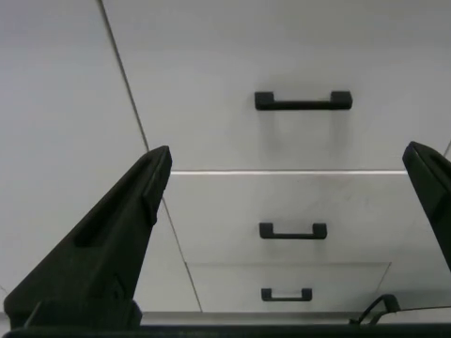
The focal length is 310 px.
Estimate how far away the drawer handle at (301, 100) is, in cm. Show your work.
True span ≈ 9.2 cm
Opposite edges: (255, 101), (351, 100)
Apparent span = √((351 - 255)² + (101 - 100)²) = 96 px
Depth = focal length × true span / apparent span = 310 × 9.2 / 96 = 29.7 cm
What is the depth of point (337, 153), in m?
0.35
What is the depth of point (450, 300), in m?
0.58
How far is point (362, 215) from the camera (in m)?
0.41
